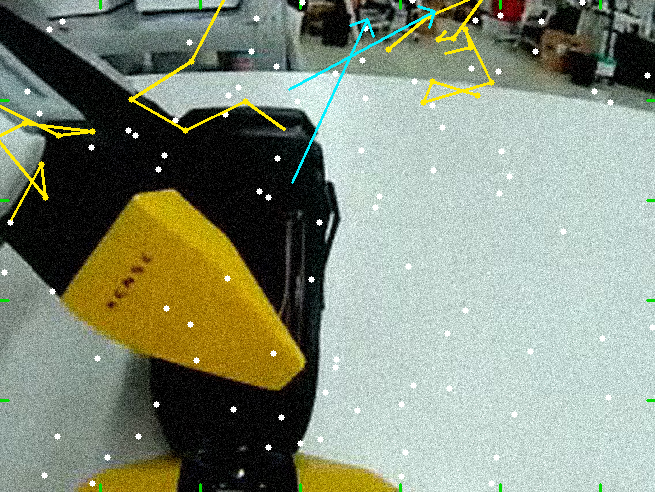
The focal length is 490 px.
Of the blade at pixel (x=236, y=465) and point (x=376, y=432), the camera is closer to the blade at pixel (x=236, y=465).
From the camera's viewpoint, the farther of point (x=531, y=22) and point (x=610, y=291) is point (x=531, y=22).
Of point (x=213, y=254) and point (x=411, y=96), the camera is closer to point (x=213, y=254).
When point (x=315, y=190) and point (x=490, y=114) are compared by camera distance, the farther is point (x=490, y=114).
